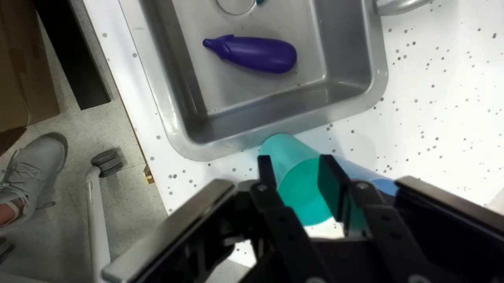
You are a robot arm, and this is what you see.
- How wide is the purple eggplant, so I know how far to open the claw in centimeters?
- I'd estimate 2.7 cm.
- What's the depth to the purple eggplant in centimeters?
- Maybe 25.2 cm.
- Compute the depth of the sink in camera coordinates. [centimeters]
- Somewhere near 22.2 cm.
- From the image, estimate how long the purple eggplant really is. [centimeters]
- That's around 8.4 cm.
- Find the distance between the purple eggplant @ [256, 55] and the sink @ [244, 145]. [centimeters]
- Straight line: 8.5 cm.
